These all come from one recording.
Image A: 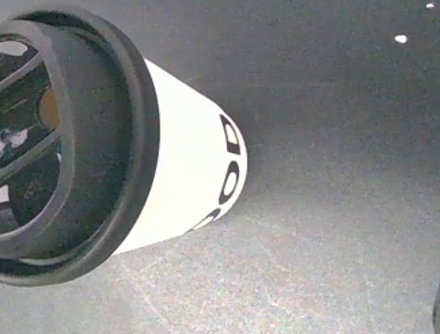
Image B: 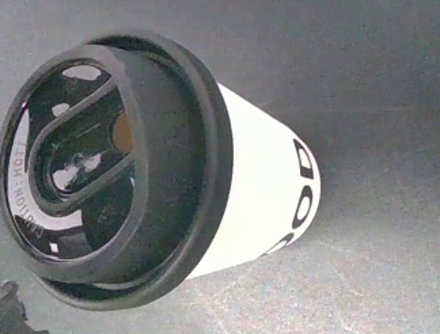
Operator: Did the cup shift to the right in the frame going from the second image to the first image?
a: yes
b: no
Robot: b
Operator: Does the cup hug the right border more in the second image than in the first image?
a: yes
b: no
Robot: a
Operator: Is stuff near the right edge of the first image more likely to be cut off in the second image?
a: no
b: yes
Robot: b
